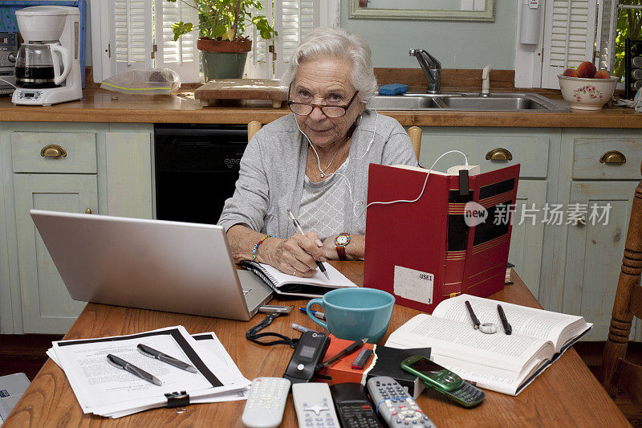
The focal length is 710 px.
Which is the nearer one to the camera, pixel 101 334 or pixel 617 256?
pixel 101 334

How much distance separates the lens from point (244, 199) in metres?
1.80

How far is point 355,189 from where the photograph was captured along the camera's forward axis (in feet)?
6.07

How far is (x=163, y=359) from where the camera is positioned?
101cm

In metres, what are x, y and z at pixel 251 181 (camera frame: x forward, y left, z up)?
(1.83, 0.18, 0.09)

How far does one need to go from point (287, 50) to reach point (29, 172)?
123 centimetres

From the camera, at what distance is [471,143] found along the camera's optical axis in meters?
2.57

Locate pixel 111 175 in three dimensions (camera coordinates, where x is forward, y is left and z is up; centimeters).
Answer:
(259, 77, 14)

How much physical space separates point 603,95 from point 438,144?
0.63 metres

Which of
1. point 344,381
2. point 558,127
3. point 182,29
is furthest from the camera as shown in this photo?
point 182,29

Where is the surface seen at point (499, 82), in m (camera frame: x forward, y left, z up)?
(3.20, -0.81, 0.60)

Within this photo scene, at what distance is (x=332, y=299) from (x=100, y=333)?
379 millimetres

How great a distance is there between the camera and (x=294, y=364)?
0.97 m

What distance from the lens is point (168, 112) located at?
2510 millimetres

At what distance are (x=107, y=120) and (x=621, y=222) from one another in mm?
1931

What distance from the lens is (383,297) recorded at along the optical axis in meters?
1.13

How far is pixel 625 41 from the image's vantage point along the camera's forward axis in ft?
9.61

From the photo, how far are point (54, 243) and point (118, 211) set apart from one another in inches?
58.7

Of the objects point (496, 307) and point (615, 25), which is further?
point (615, 25)

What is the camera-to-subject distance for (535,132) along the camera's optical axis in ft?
8.42

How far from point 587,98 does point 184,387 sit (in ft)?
6.97

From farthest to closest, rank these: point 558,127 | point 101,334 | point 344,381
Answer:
point 558,127
point 101,334
point 344,381

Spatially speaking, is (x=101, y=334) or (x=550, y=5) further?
(x=550, y=5)
